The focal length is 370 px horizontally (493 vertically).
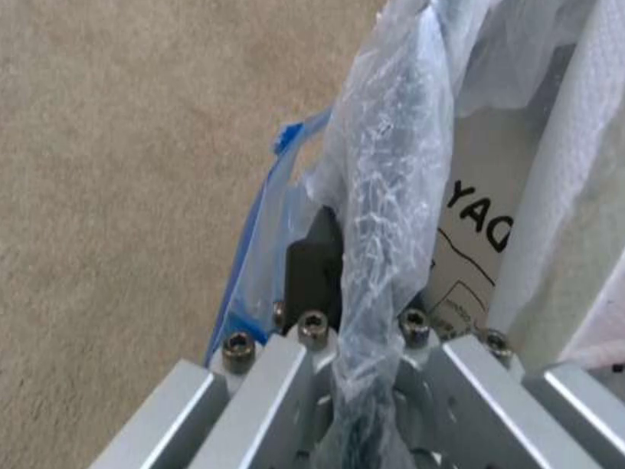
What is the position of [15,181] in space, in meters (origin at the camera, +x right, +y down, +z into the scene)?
(-0.298, -0.040, 0.366)

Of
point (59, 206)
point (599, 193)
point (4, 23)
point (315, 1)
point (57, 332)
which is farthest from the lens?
point (315, 1)

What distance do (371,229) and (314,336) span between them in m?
0.03

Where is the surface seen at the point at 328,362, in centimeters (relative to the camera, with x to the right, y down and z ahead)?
(0.4, 2.5, 9.6)

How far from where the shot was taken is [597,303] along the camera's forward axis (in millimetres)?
118

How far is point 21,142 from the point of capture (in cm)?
38.3

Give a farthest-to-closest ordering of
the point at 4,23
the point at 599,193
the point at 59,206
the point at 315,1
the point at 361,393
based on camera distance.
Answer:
1. the point at 315,1
2. the point at 4,23
3. the point at 59,206
4. the point at 599,193
5. the point at 361,393

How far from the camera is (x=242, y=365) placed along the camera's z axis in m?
0.09

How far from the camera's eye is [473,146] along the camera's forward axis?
0.22m

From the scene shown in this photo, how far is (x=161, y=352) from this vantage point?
0.34m

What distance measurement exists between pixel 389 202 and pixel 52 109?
44.7 cm

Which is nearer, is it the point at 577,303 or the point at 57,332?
the point at 577,303

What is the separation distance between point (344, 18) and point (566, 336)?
0.57 meters

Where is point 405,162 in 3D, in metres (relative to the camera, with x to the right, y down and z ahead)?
(0.025, -0.015, 0.102)

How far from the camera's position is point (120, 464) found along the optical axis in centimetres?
6.4

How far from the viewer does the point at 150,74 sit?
463 mm

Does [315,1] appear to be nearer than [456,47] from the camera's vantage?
No

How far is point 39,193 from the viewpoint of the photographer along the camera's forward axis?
36.9 cm

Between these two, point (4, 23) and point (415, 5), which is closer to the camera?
point (415, 5)

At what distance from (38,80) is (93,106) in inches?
2.52

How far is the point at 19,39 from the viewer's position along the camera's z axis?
431 mm

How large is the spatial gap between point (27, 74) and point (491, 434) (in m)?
0.52

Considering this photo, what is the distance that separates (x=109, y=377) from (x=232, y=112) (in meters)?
0.27
